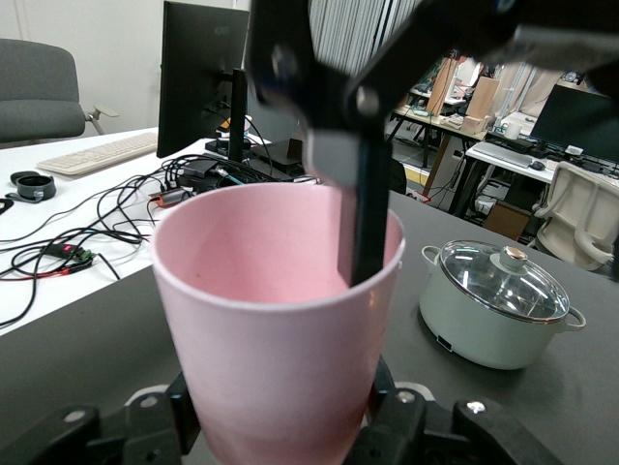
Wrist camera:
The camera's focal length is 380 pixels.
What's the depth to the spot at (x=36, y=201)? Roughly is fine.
I'd estimate 34in.
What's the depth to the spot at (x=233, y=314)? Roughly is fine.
I'd estimate 3in.
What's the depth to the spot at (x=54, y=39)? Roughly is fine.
I'd estimate 75in.
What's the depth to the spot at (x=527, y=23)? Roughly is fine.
I'd estimate 4in.
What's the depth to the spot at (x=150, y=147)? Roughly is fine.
I'd estimate 48in.
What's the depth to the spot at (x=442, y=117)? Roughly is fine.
I'd estimate 104in.
